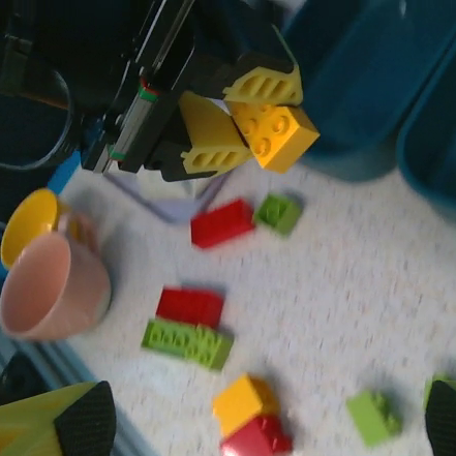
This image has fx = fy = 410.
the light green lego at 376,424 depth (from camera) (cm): 25.8
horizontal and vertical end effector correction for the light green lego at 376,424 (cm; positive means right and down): 7.0, 14.1
